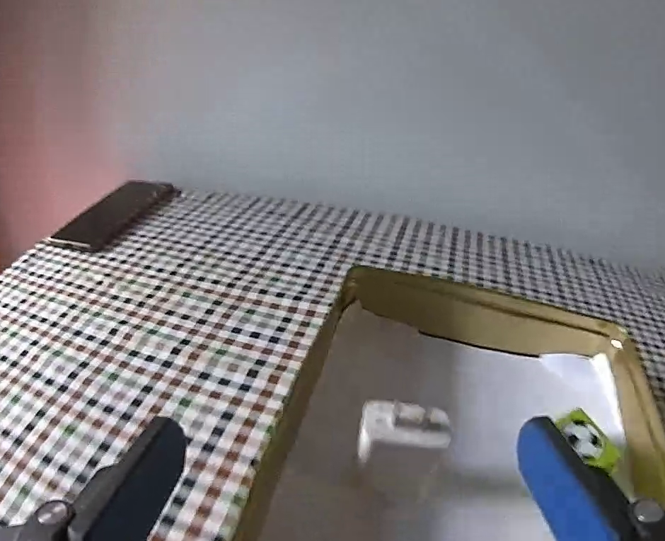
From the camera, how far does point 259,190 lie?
1.695 ft

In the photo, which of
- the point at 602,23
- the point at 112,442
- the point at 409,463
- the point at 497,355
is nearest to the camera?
the point at 409,463

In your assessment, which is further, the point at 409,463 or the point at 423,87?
the point at 423,87

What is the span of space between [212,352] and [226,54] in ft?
1.147

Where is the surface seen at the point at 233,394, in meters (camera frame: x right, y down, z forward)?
(-0.059, 0.072, 0.243)

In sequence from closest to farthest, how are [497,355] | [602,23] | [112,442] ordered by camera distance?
[112,442], [497,355], [602,23]

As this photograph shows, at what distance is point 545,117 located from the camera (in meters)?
0.399

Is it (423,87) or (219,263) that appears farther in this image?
(423,87)

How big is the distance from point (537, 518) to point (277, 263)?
280 millimetres

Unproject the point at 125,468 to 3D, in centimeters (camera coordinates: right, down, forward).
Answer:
(-4.4, 4.0, 7.6)

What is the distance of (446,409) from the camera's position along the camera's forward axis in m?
0.234

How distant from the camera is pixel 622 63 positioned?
344mm

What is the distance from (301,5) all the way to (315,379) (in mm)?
383

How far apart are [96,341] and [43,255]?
16.5 centimetres

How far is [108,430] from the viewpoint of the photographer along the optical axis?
208mm

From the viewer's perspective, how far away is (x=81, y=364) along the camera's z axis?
24.9 centimetres

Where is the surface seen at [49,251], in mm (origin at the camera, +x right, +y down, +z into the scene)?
(-284, -24, 367)

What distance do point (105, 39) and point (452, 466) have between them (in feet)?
1.966

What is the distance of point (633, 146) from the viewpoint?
383 mm

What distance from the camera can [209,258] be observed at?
0.372 meters

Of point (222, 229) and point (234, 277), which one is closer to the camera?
point (234, 277)

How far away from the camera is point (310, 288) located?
1.122 ft

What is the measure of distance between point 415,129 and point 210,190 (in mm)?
263
